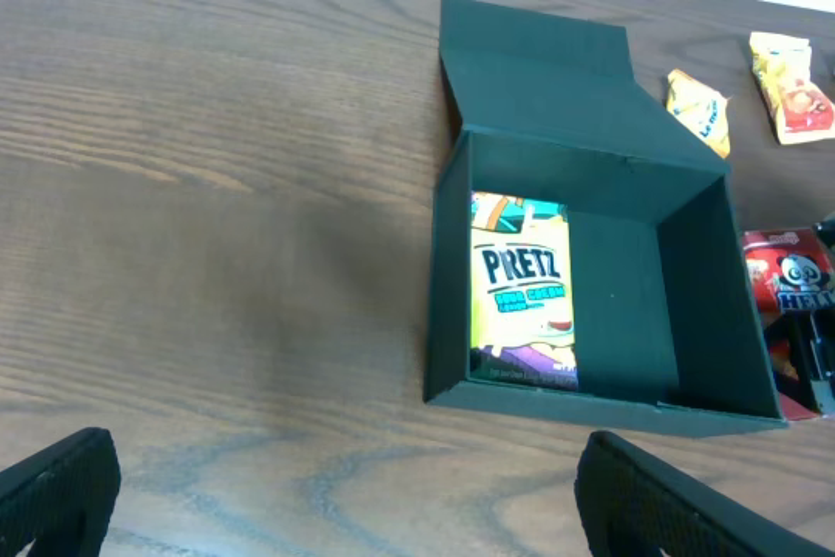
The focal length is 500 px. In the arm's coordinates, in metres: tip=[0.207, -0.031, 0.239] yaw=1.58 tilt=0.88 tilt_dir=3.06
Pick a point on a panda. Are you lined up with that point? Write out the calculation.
Panda: at (801, 277)
Spot straight below the gripper: (296, 487)
Offset right in the picture ≈ 0.372 m
Offset up in the picture ≈ 0.150 m
Picture right, in the arm's axes = (cos(yaw), sin(yaw)) = (cos(1.58), sin(1.58)) = (-0.009, 1.000)
Picture up, in the arm's axes = (-sin(yaw), cos(yaw)) = (-1.000, -0.009)
Move = offset right × picture right + offset up × picture up = 0.372 × (-0.009, 1.000) + 0.150 × (-1.000, -0.009) = (-0.153, 0.371) m
Target = tip + move = (0.207, -0.031) + (-0.153, 0.371) = (0.054, 0.340) m
Length of the move = √((-0.153)² + 0.371²) = 0.401 m
Lined up (within 0.02 m)? 0.401 ≥ 0.02, so no
